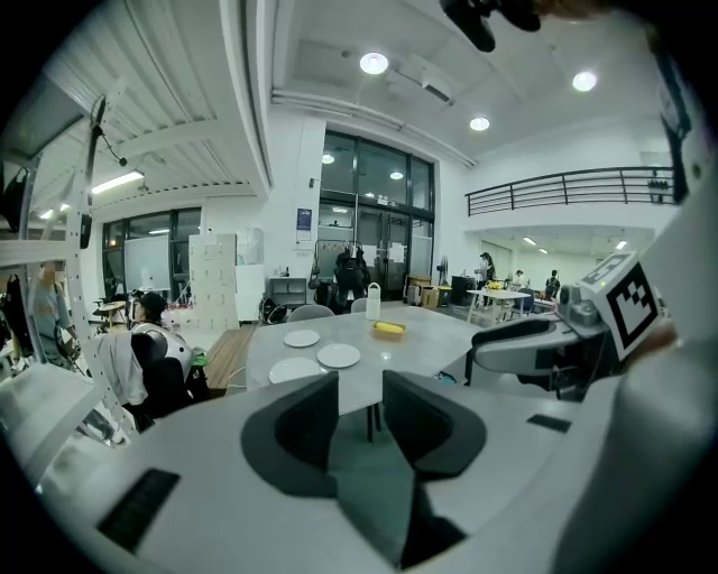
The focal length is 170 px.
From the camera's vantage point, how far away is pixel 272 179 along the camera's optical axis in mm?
2678

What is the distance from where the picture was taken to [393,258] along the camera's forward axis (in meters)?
4.38

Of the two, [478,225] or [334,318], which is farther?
[478,225]

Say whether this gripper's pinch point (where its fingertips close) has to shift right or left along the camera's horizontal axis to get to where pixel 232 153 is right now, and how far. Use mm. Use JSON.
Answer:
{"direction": "left", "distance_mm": 1493}

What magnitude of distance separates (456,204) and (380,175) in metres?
2.56

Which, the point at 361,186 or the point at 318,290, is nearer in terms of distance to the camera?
the point at 318,290

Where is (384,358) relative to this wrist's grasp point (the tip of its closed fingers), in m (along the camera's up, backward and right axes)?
(-0.198, -0.479, 0.084)

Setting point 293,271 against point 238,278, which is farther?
point 293,271

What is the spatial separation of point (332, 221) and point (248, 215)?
1.79m

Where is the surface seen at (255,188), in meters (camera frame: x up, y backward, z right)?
(1.774, -2.434, -1.822)

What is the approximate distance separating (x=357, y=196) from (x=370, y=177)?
0.80 metres

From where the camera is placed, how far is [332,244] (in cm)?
353.1

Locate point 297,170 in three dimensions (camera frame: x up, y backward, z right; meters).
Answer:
(2.518, -3.030, -1.295)

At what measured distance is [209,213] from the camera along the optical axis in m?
2.48

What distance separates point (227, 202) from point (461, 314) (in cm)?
562.7

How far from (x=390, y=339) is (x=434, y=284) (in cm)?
449.8

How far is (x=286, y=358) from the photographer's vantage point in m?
0.55

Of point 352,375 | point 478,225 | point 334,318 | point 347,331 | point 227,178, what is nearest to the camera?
point 352,375

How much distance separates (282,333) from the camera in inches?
29.44

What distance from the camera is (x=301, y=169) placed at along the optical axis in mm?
3053

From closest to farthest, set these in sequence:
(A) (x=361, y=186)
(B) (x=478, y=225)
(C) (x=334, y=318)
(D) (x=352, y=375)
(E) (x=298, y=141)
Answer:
(D) (x=352, y=375) < (C) (x=334, y=318) < (E) (x=298, y=141) < (A) (x=361, y=186) < (B) (x=478, y=225)

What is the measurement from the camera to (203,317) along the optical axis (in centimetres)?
240.3

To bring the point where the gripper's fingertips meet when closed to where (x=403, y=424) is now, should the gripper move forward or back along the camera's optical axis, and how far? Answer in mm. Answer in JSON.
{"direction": "back", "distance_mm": 38}

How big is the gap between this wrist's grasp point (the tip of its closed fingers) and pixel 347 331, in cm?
72.7

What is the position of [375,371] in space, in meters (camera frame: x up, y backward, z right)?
(-0.263, -0.509, 0.052)

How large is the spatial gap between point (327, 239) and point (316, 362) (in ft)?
10.84

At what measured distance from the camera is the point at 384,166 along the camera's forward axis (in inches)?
160.00
